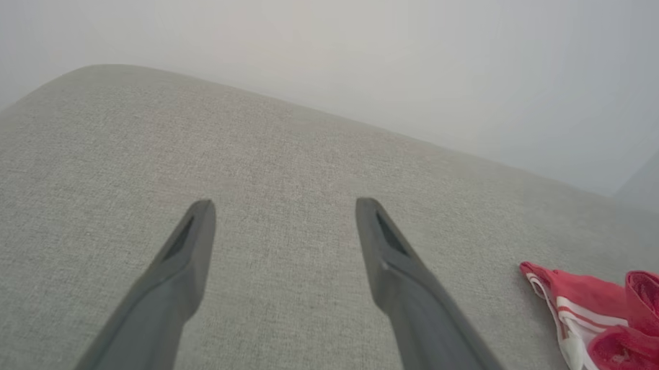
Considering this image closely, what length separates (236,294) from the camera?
21.7 centimetres

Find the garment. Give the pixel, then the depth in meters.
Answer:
(631, 341), 0.258 meters

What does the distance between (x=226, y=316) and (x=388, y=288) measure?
155 millimetres

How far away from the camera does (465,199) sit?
0.35 m

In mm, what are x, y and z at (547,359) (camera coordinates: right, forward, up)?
(143, 254, -115)

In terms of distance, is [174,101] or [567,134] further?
[567,134]

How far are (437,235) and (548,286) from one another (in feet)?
0.29

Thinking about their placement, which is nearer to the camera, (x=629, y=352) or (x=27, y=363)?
(x=27, y=363)

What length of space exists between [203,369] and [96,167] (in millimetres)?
174

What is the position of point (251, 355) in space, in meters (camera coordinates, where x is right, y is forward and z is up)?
(-0.044, 0.196, -0.093)

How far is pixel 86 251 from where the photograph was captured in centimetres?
20.2

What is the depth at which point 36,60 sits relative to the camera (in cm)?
51.7

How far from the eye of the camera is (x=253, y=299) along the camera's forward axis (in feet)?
0.72

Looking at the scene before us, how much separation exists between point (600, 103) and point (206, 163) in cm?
69.9

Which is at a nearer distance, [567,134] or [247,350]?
[247,350]

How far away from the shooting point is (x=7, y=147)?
0.24 meters

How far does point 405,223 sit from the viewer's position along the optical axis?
11.96 inches

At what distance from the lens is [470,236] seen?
31.4cm
